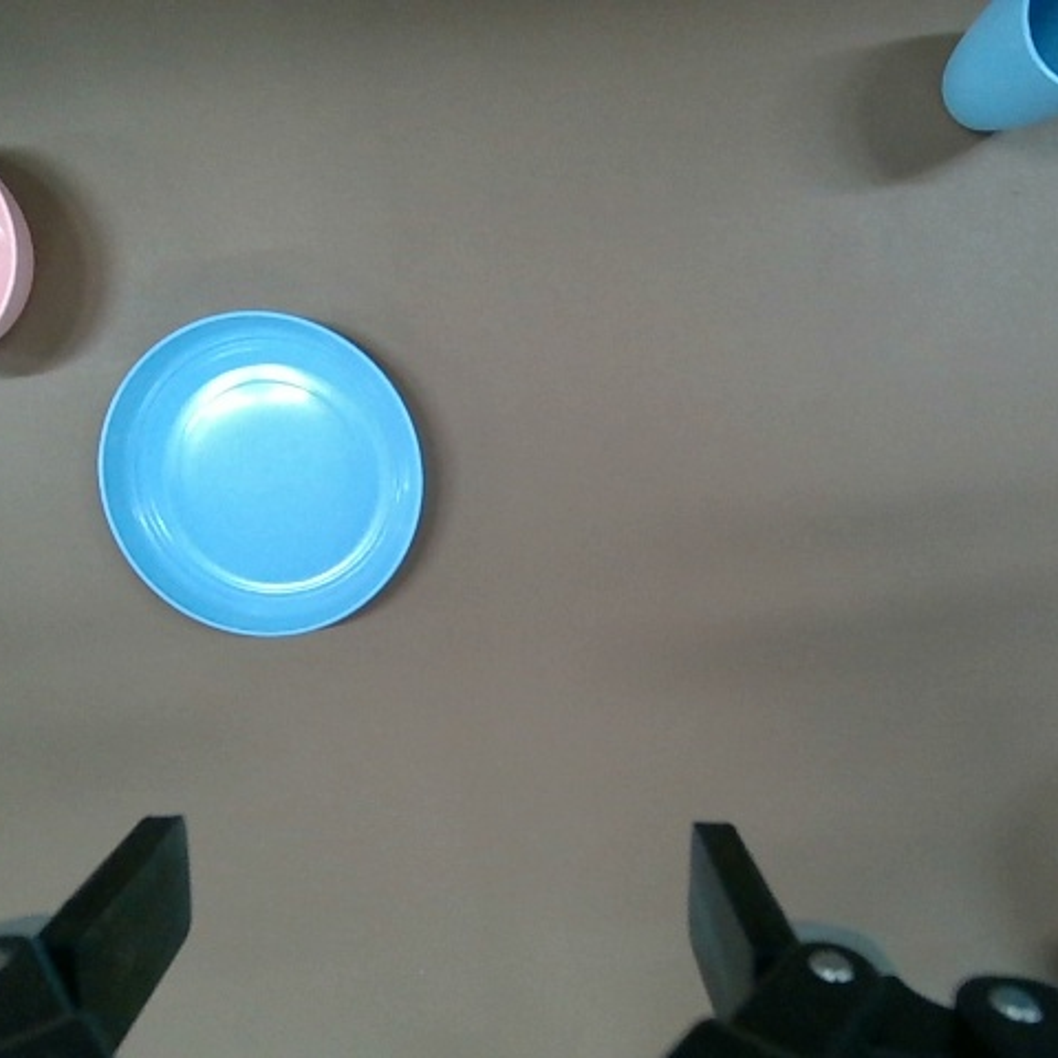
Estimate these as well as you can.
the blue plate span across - 198 mm
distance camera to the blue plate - 536 mm
